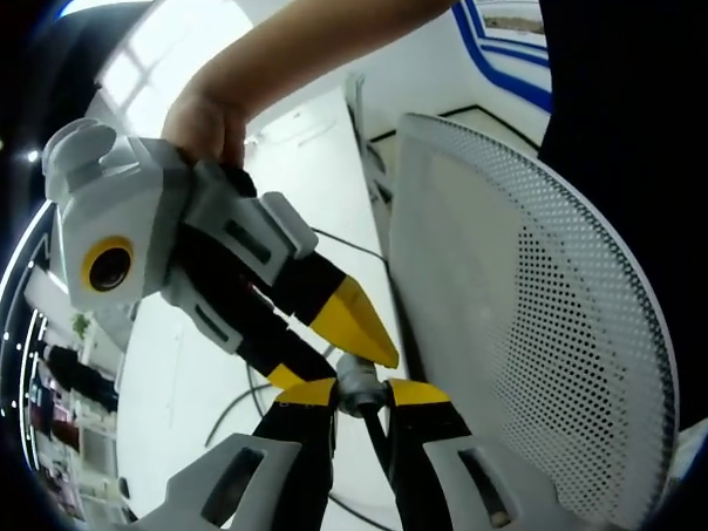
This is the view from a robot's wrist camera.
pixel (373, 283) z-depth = 37.5cm.
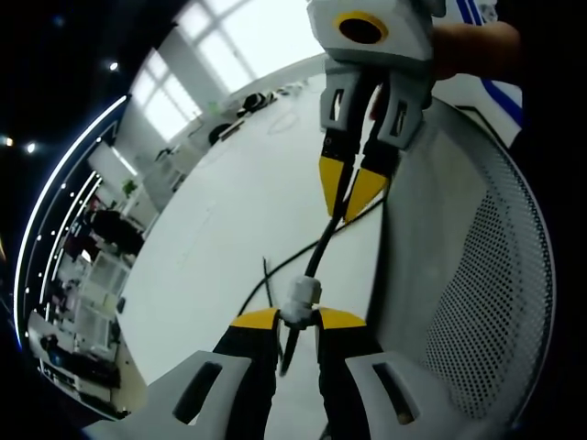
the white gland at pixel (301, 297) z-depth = 10.9cm.
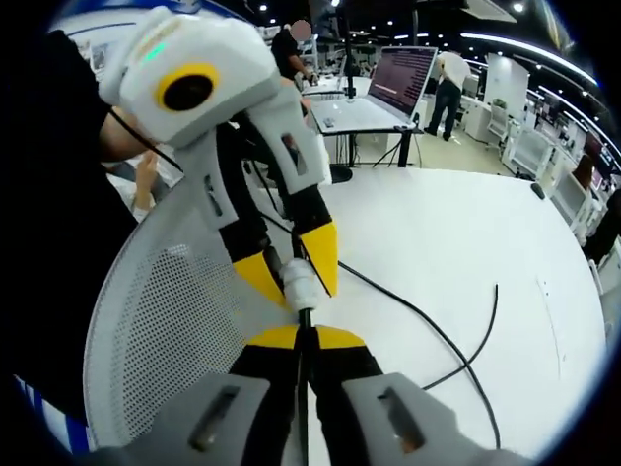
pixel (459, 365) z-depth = 21.2cm.
